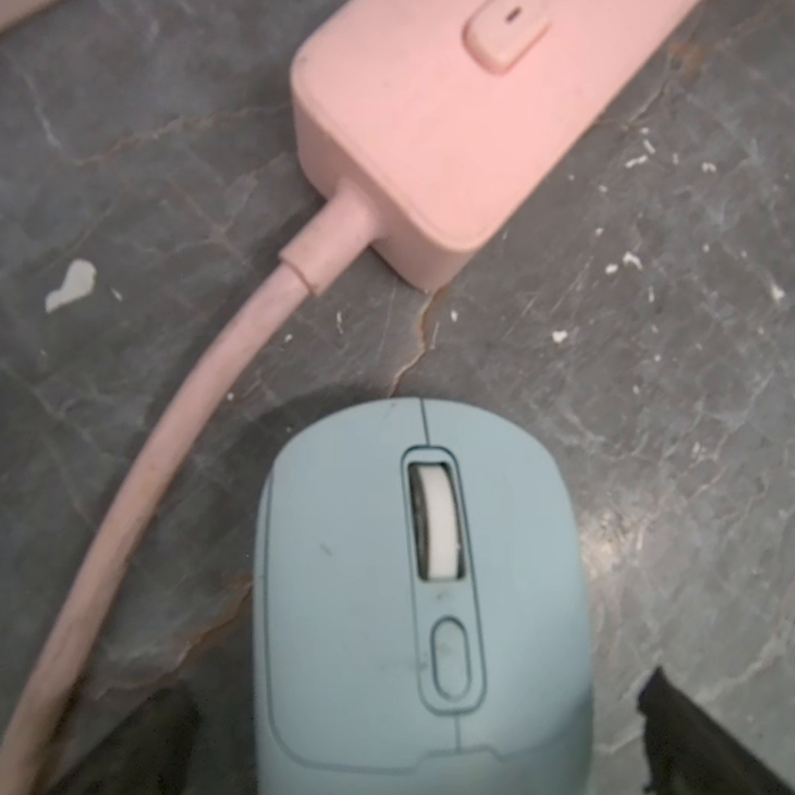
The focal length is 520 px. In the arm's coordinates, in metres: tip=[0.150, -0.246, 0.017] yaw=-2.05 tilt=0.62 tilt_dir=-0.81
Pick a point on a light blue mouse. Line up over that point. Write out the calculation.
Light blue mouse: at (421, 630)
Where the gripper would land: (412, 708)
Error right in the picture ≈ -0.003 m
Error up in the picture ≈ 0.018 m
Picture right, in the arm's axes = (cos(yaw), sin(yaw)) = (cos(-2.05), sin(-2.05)) = (-0.461, -0.887)
Picture up, in the arm's axes = (-sin(yaw), cos(yaw)) = (0.887, -0.461)
Move = error right * picture right + error up * picture up = -0.003 * (-0.461, -0.887) + 0.018 * (0.887, -0.461) = (0.017, -0.006) m
Target = tip + move = (0.150, -0.246) + (0.017, -0.006) = (0.167, -0.252) m
Distance to move = sqrt(0.017^2 + (-0.006)^2) = 0.018 m
Lined up before moving (within 0.02 m)? 0.018 < 0.02, so yes
